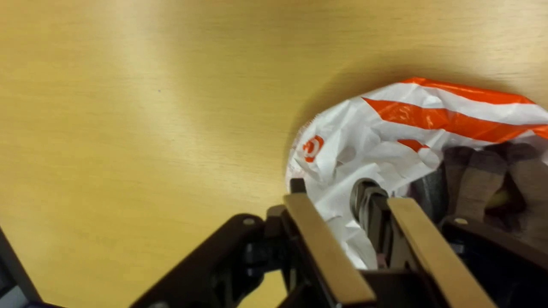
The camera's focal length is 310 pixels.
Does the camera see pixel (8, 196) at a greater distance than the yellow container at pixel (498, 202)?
Yes

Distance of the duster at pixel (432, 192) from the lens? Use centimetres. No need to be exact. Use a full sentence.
Relative to the camera, the duster at pixel (432, 192) sits at a depth of 35cm.

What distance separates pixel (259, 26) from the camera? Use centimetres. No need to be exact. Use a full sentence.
In this image, the depth of pixel (259, 26) is roughly 36cm.

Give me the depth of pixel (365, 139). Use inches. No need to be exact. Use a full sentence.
From the lens, pixel (365, 139) is about 14in away.

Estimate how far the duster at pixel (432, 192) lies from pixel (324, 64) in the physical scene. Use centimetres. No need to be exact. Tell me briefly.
Straight-line distance, pixel (324, 64) to the duster at pixel (432, 192): 19cm.

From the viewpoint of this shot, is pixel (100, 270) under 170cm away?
Yes

